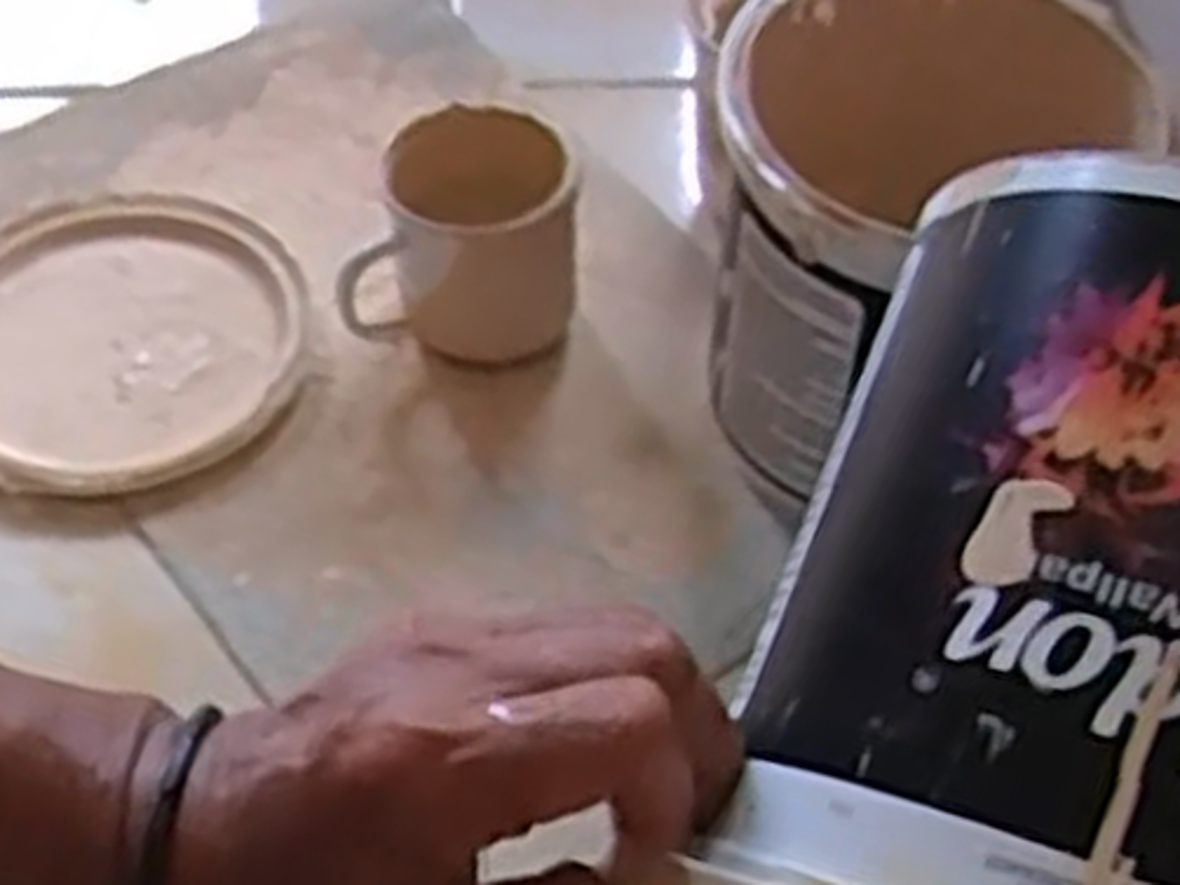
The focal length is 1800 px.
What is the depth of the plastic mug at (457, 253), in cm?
84.2
